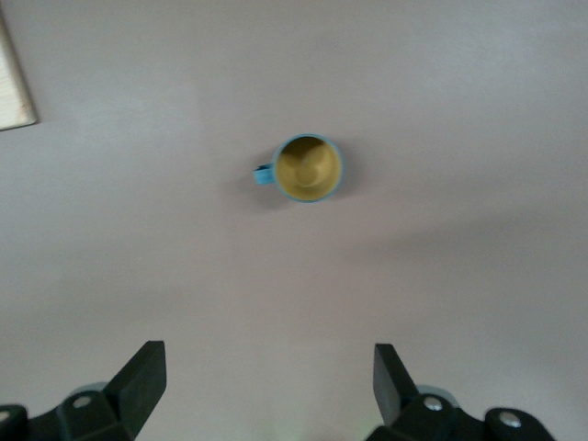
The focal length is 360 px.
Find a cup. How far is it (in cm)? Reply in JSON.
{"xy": [305, 167], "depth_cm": 50.8}
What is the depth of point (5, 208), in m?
0.522
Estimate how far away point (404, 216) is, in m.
0.532
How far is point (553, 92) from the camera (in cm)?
49.0
